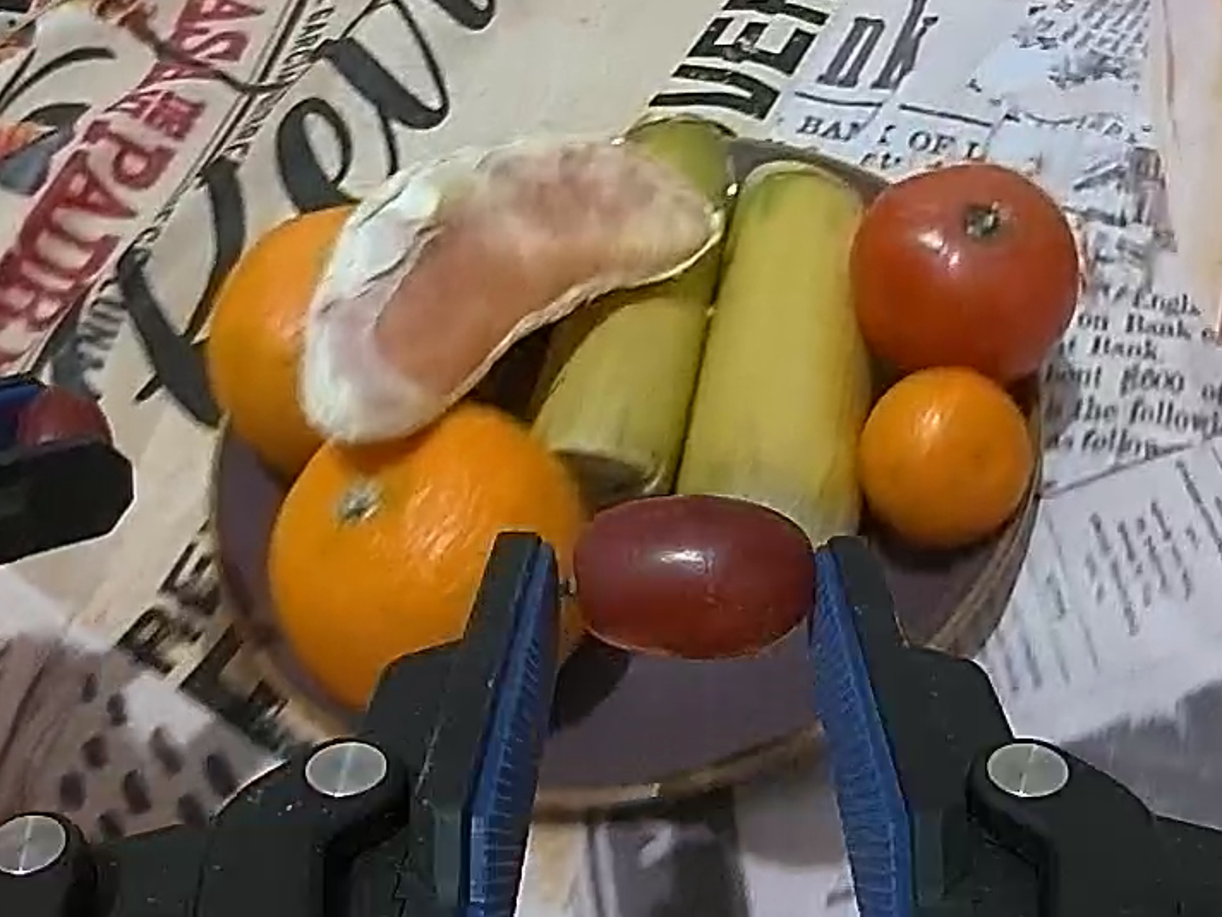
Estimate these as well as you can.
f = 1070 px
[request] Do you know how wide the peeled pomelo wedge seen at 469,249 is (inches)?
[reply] 1.6 in.
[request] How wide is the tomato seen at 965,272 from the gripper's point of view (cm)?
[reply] 4.9 cm.
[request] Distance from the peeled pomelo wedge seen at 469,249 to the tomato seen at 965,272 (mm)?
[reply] 98 mm.
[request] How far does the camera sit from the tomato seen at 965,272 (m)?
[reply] 0.204 m.
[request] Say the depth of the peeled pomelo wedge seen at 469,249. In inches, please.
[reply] 8.2 in.
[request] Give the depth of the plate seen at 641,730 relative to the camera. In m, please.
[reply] 0.190 m.
